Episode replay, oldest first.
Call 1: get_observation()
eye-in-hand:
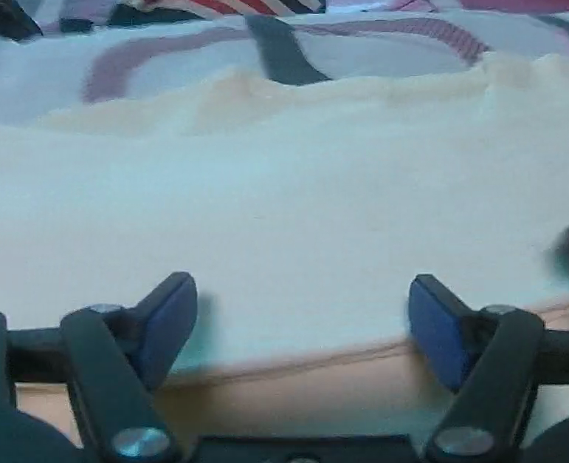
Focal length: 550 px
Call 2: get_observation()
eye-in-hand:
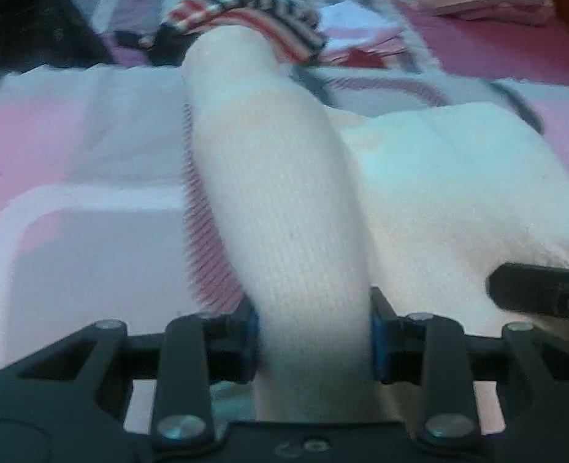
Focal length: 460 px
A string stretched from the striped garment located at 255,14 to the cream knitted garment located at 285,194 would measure 75.5 cm.
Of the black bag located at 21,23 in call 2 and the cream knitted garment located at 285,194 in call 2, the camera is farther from the black bag.
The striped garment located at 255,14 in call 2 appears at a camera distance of 78.5 cm.
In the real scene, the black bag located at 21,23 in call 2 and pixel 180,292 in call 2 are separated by 65.3 cm, point to point.
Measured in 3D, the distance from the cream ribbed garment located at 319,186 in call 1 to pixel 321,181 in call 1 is 0.3 cm.
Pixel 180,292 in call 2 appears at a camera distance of 26.4 cm.
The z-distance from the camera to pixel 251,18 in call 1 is 35.5 cm.
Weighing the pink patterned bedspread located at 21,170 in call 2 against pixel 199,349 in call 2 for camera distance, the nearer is pixel 199,349 in call 2.
